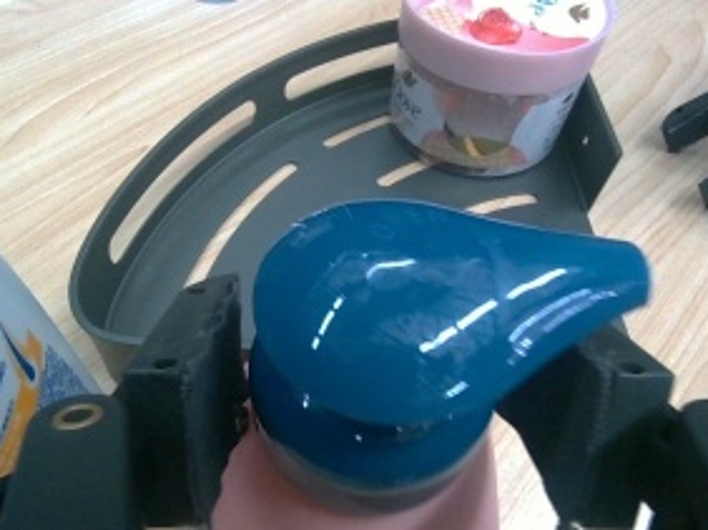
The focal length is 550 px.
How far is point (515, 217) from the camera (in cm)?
27.0
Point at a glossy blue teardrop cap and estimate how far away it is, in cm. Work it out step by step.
Pixel: (423, 300)
Endpoints: (413, 483), (466, 214)
Span in pixels = √((466 - 413)² + (483 - 214)²) = 274 px
Physical span ≈ 3.9 cm
Depth = focal length · physical span / span in pixels = 550 · 3.9 / 274 = 7.8 cm
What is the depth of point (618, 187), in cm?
28.4
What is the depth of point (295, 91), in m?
0.314
